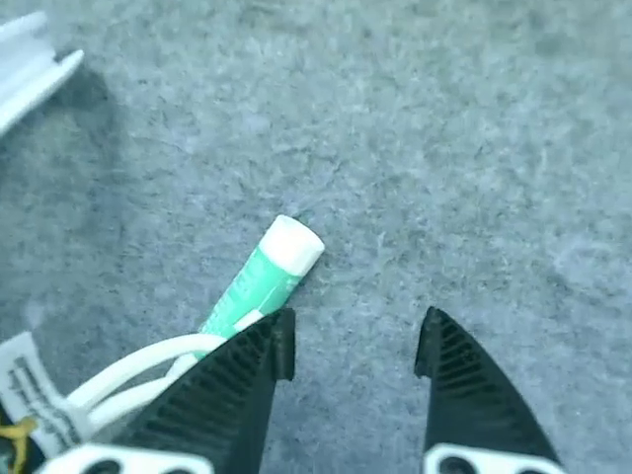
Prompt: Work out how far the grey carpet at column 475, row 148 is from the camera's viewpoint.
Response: The camera is 14.9cm from the grey carpet at column 475, row 148.

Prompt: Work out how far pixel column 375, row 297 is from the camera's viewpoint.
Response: The camera is 16.1cm from pixel column 375, row 297.

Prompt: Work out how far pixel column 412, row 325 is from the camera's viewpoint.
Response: The camera is 16.0cm from pixel column 412, row 325.

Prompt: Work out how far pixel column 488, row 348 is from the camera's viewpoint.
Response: The camera is 15.6cm from pixel column 488, row 348.

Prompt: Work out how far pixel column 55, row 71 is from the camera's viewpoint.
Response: The camera is 16.5cm from pixel column 55, row 71.

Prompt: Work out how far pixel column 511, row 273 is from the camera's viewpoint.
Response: The camera is 15.1cm from pixel column 511, row 273.

